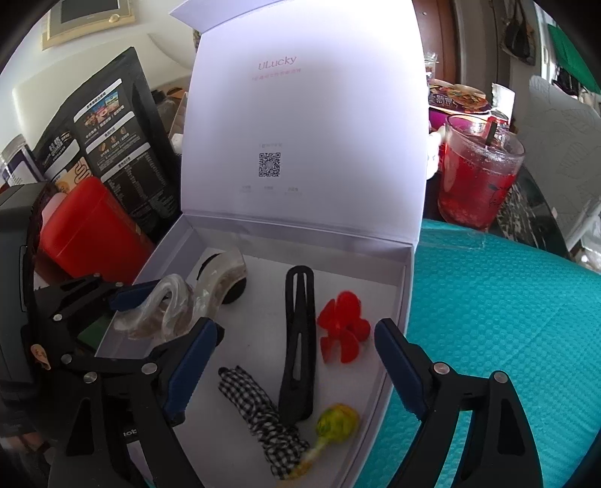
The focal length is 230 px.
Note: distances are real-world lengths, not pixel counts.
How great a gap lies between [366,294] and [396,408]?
3.68 inches

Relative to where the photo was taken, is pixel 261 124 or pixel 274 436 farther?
pixel 261 124

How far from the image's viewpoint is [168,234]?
0.21 meters

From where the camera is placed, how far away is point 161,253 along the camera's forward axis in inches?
7.93

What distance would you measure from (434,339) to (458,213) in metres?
0.13

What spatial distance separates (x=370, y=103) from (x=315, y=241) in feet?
0.35

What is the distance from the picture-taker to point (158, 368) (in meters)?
0.07

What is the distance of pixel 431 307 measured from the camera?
159 mm

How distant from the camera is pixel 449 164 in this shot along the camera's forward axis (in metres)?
0.17

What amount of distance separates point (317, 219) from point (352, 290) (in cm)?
6.6

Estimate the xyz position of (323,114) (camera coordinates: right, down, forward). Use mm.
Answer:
(19, -96, 134)

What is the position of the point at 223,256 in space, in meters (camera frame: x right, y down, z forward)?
(-0.054, 0.000, 0.166)

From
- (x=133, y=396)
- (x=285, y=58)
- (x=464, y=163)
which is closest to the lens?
(x=133, y=396)

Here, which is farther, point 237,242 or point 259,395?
point 237,242

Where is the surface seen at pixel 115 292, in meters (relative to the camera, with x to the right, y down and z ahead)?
(-0.131, 0.026, 0.131)

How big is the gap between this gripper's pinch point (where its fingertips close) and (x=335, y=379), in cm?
6.1

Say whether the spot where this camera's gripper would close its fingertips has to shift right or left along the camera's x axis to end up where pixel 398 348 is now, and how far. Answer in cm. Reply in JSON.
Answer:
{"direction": "right", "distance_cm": 4.1}

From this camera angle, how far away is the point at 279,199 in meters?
0.17

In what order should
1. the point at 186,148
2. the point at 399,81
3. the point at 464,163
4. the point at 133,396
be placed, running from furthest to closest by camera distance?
the point at 186,148, the point at 464,163, the point at 399,81, the point at 133,396

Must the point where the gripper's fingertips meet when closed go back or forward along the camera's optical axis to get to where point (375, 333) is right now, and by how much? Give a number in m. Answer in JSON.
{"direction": "back", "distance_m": 0.022}

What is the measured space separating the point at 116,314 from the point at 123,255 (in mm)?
72

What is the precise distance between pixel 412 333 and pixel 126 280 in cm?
27.5

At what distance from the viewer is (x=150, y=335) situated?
15.0cm

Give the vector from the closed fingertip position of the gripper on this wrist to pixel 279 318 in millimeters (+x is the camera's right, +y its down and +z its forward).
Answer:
(-14, 15, 57)

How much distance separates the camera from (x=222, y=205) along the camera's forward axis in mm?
192

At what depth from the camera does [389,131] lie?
12.1cm

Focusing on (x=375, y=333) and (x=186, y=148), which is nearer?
(x=375, y=333)
